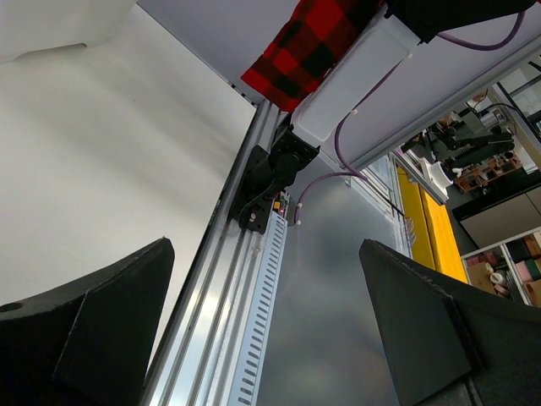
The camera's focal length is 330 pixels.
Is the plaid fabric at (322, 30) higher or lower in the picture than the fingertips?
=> higher
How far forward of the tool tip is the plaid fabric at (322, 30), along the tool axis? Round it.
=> 35 centimetres
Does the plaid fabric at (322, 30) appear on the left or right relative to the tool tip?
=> right
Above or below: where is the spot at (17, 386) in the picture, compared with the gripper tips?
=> below
